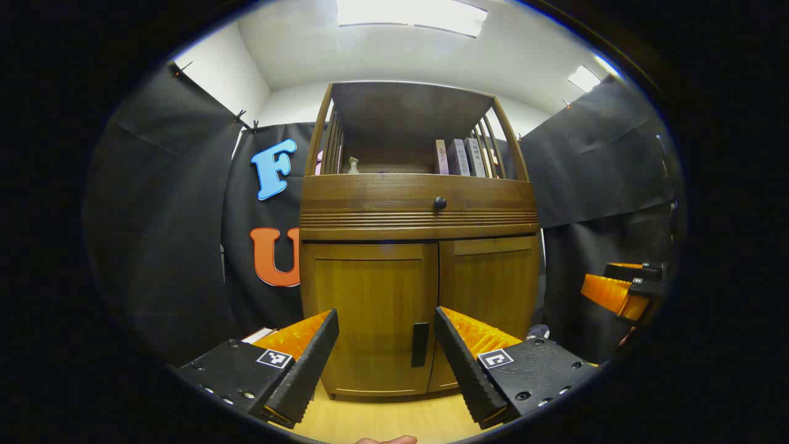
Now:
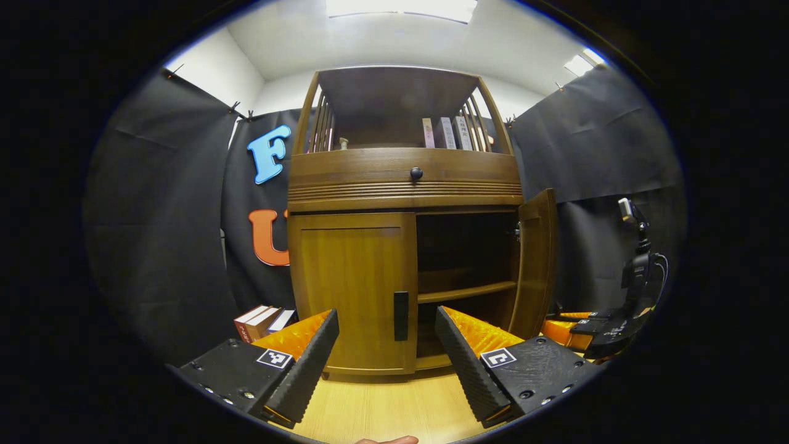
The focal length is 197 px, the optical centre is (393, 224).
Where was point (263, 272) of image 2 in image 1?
[265, 293]
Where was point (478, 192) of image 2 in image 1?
[498, 221]
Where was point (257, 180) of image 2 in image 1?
[260, 196]
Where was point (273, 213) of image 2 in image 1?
[276, 232]
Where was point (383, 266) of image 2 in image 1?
[402, 298]
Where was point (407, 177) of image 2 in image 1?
[429, 206]
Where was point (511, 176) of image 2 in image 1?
[528, 204]
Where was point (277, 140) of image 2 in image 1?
[282, 155]
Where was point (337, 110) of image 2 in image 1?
[347, 127]
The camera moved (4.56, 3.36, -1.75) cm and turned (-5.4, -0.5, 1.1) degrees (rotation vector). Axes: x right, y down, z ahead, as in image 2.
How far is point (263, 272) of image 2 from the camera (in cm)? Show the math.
In image 1: (265, 293)
Lens distortion: too large to triangulate
Depth by eye: about 78.3 cm
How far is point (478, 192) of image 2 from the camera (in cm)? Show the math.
In image 1: (498, 221)
Lens distortion: too large to triangulate
Depth by eye: about 40.3 cm
